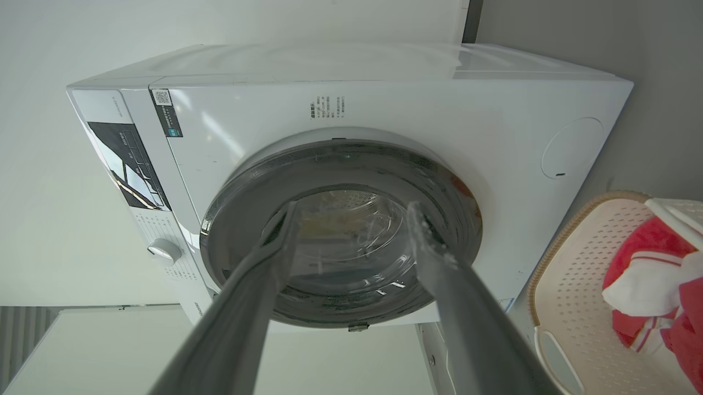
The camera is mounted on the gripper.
Prompt: Can you tell me which is farther away, the basket at pixel x=571, y=275 or point x=111, y=105? Use a full sentence.
Response: Of the basket at pixel x=571, y=275 and point x=111, y=105, the one farther from the camera is the basket at pixel x=571, y=275.

Prompt: What's the additional depth of point x=102, y=61 compared with point x=592, y=363? Use a full sentence.
Response: The distance from the camera to point x=102, y=61 minus the distance to point x=592, y=363 comes out to 44.2 centimeters.

Prompt: Verify: point x=346, y=102 has smaller depth from the camera than point x=68, y=72.
Response: Yes

Prompt: Give the depth of point x=577, y=91 relative to the camera. Use a full sentence.
Response: Looking through the camera, point x=577, y=91 is about 41.6 centimeters away.

Prompt: Are the camera and point x=643, y=241 separated by more than 90 centimeters?
Response: No

